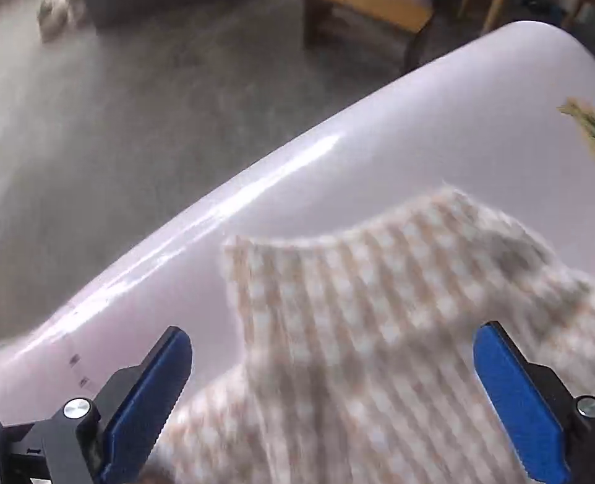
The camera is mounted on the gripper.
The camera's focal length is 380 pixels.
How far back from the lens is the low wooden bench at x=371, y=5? Approx. 29.1 inches.
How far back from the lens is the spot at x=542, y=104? Approx. 9.8 inches.
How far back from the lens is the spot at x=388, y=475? Approx. 6.0 inches.
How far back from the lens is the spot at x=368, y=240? Approx. 8.2 inches.
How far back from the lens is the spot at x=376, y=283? Approx. 7.7 inches.
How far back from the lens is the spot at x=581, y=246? Approx. 8.2 inches.
